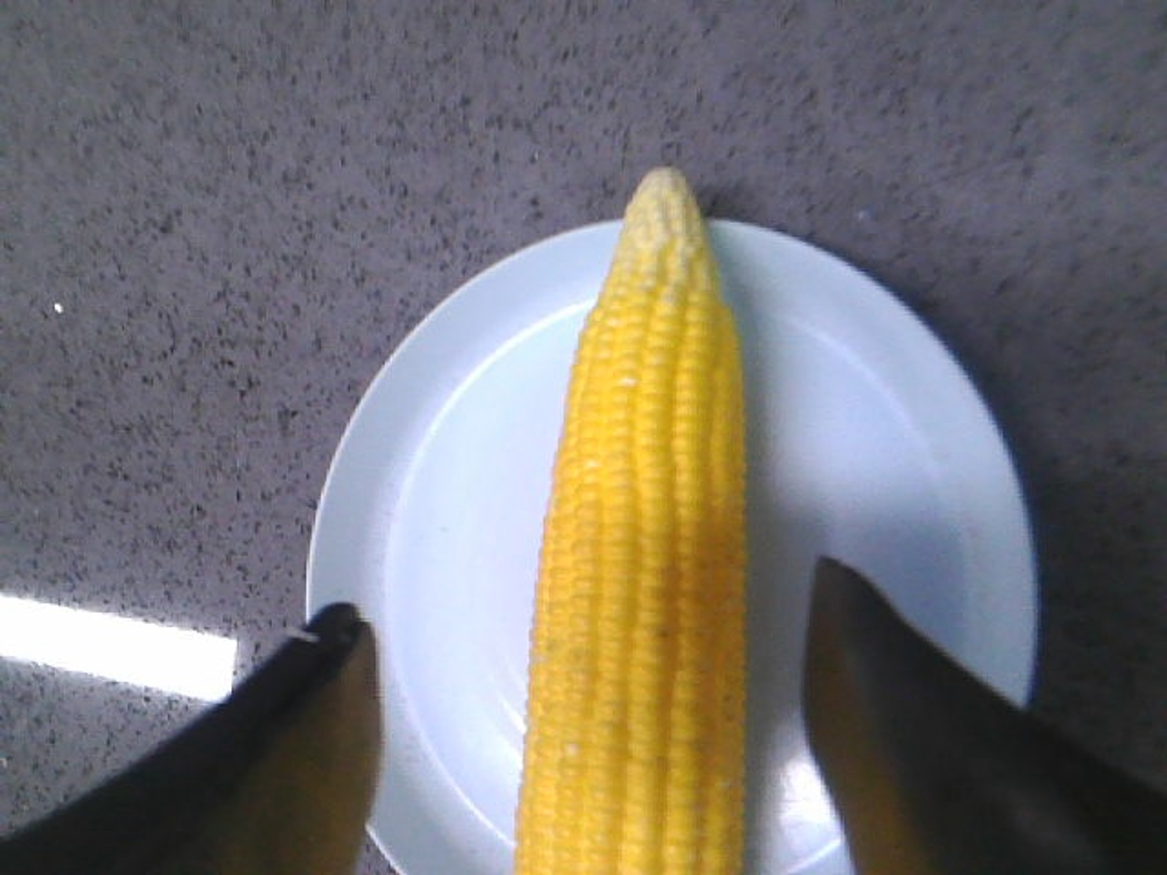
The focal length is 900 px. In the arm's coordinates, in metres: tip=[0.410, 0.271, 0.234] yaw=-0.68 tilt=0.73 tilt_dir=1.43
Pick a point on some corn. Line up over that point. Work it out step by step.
Corn: at (633, 746)
Spot straight below the gripper: (799, 652)
Gap right in the image ≈ -0.024 m
Gap up in the image ≈ -0.017 m
Image right, in the arm's axes = (cos(yaw), sin(yaw)) = (cos(-0.68), sin(-0.68)) = (0.778, -0.629)
Image up, in the arm's axes = (-sin(yaw), cos(yaw)) = (0.629, 0.778)
Move = gap right * image right + gap up * image up = -0.024 * (0.778, -0.629) + (-0.017) * (0.629, 0.778) = (-0.029, 0.002) m
Target = tip + move = (0.410, 0.271) + (-0.029, 0.002) = (0.381, 0.273) m
Distance to move = sqrt((-0.029)^2 + 0.002^2) = 0.029 m
Lined up already (within 0.02 m)? 0.029 >= 0.02, so no
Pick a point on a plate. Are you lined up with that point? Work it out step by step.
Plate: at (881, 469)
Spot straight below the gripper: (799, 652)
Gap right in the image ≈ 0.024 m
Gap up in the image ≈ 0.042 m
Image right, in the arm's axes = (cos(yaw), sin(yaw)) = (cos(-0.68), sin(-0.68)) = (0.778, -0.629)
Image up, in the arm's axes = (-sin(yaw), cos(yaw)) = (0.629, 0.778)
Move = gap right * image right + gap up * image up = 0.024 * (0.778, -0.629) + 0.042 * (0.629, 0.778) = (0.045, 0.018) m
Target = tip + move = (0.410, 0.271) + (0.045, 0.018) = (0.455, 0.289) m
Distance to move = sqrt(0.045^2 + 0.018^2) = 0.048 m
Lined up (within 0.02 m)? 0.048 >= 0.02, so no
